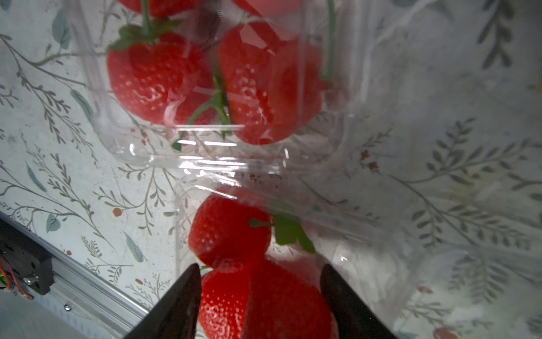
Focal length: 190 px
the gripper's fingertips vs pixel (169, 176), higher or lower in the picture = lower
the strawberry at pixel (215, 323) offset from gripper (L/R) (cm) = left 2.4
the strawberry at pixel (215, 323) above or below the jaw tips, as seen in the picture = below
